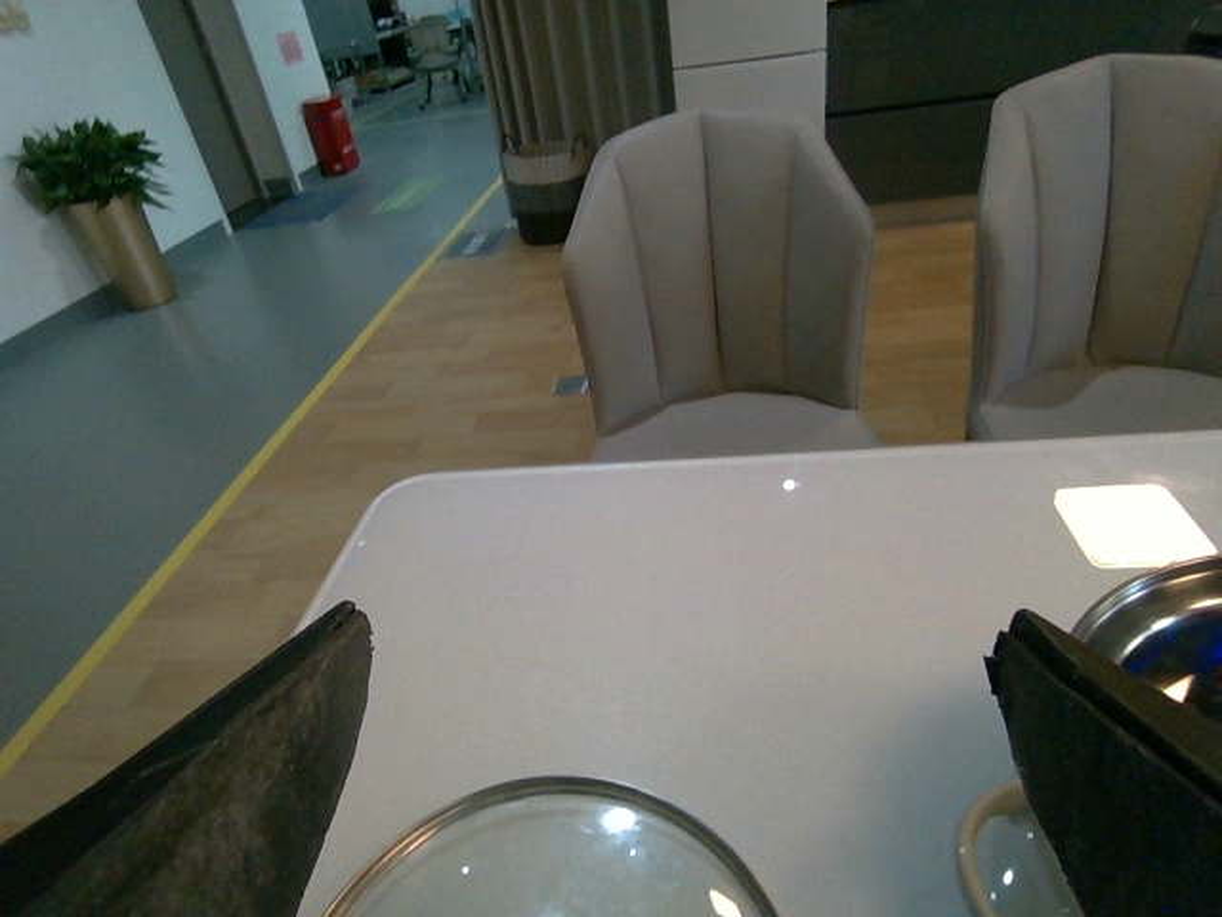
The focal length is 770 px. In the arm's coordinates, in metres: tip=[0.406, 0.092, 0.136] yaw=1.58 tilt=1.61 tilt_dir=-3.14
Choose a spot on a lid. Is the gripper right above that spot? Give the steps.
Lid: pixel (554, 860)
Going straight down, the gripper lands: below the picture
Gap right in the picture ≈ -0.079 m
Gap up in the picture ≈ 0.169 m
Picture right, in the arm's axes = (cos(yaw), sin(yaw)) = (cos(1.58), sin(1.58)) = (-0.009, 1.000)
Picture up, in the arm's axes = (-sin(yaw), cos(yaw)) = (-1.000, -0.009)
Move = gap right × picture right + gap up × picture up = -0.079 × (-0.009, 1.000) + 0.169 × (-1.000, -0.009) = (-0.168, -0.081) m
Goal = tip + move = (0.406, 0.092) + (-0.168, -0.081) = (0.238, 0.011) m
Length of the move = √((-0.168)² + (-0.081)²) = 0.187 m
Lined up (within 0.02 m)? 0.187 ≥ 0.02, so no
